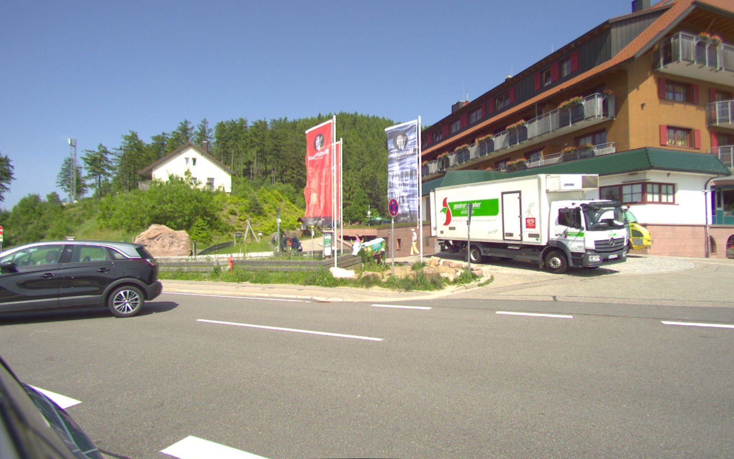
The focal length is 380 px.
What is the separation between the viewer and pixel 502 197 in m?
15.9

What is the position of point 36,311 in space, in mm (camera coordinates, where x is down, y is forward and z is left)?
(1555, 7325, 6245)

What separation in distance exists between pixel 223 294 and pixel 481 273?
29.1 ft

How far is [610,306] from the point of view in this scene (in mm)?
8532

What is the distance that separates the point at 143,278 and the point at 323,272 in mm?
6411

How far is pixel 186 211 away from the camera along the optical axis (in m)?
33.4

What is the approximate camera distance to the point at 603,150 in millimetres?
24081

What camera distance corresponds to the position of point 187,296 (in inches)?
479

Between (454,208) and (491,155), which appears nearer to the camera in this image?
(454,208)

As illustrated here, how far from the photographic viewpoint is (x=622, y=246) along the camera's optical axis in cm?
1353

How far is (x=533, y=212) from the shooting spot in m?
14.7

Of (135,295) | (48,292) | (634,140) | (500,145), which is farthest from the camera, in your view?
(500,145)

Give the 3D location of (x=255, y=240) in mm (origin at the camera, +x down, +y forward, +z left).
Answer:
(1194, 37857, 10554)

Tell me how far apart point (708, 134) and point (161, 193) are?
135ft

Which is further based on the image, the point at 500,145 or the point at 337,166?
the point at 500,145

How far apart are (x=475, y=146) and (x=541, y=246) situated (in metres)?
21.5

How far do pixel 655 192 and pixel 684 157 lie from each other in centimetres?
259

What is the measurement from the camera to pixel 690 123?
81.0 ft

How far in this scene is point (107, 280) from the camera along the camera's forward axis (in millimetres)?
7820

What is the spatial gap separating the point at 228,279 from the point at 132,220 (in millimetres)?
23681

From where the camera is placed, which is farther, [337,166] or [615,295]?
[337,166]

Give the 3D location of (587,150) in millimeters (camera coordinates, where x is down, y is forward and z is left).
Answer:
(-4910, 24779, -14722)

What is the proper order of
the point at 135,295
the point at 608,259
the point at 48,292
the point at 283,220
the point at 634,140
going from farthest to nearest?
the point at 283,220 → the point at 634,140 → the point at 608,259 → the point at 135,295 → the point at 48,292
